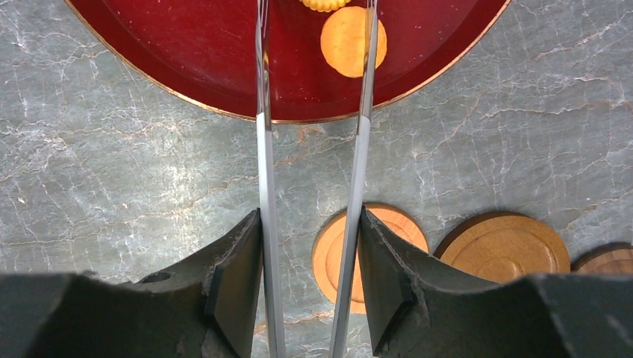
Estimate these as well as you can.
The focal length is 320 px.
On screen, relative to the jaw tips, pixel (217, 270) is lower.
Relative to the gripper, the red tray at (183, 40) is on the left.
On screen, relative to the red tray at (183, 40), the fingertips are lower.
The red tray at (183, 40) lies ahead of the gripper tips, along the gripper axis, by 11.9 centimeters.
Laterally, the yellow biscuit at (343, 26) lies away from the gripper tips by 2.0 centimeters to the right.
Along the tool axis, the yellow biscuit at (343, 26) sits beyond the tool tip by 12.2 centimeters.
